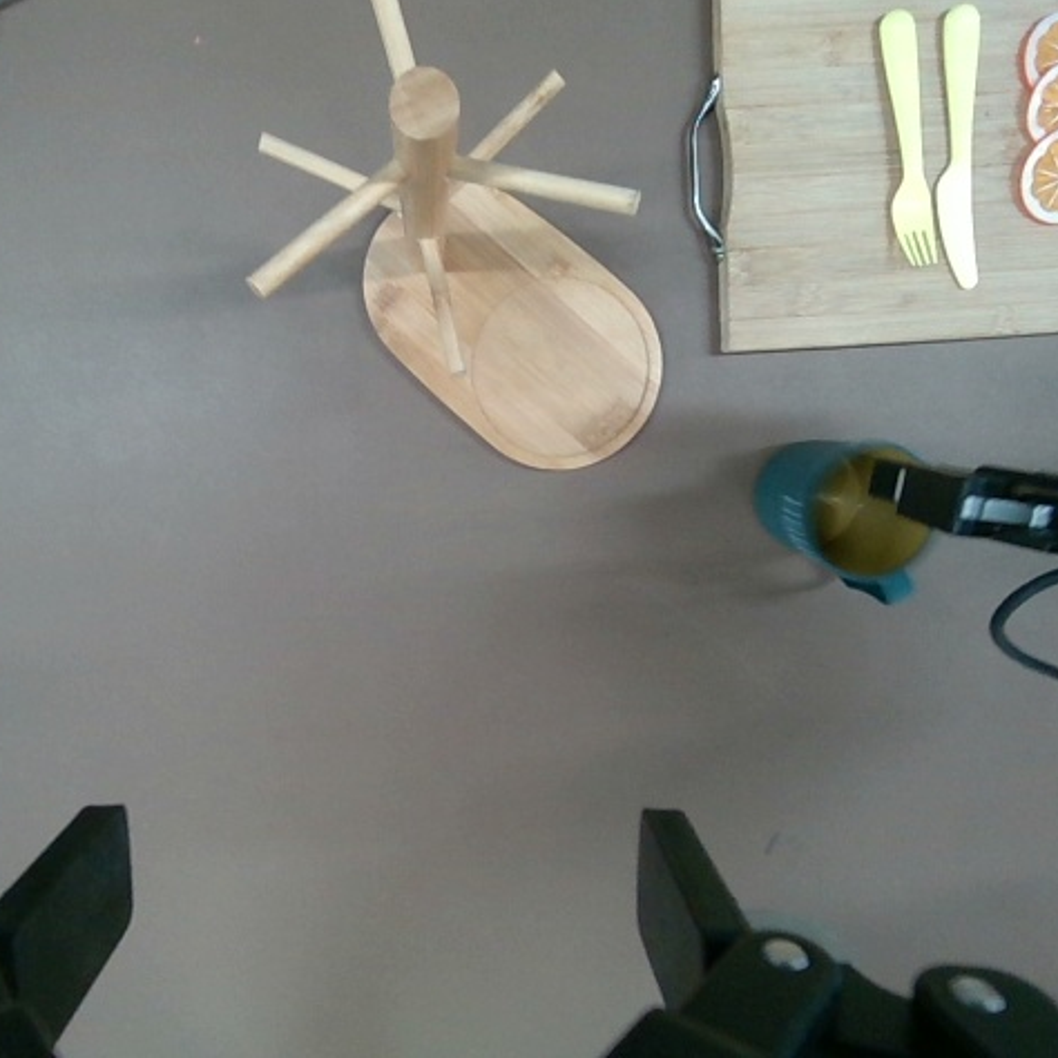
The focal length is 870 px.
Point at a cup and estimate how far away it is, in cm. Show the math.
Position in the image: (815, 505)
Edge pixels: (820, 564), (877, 442)
Apparent size = sqrt((877 - 820)^2 + (564 - 442)^2) = 135 px
Physical size ≈ 7.9 cm
Depth = focal length * physical size / apparent size = 870 * 7.9 / 135 = 50.9 cm
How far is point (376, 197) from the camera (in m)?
0.34
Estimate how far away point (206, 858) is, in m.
0.63
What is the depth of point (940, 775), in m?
0.63
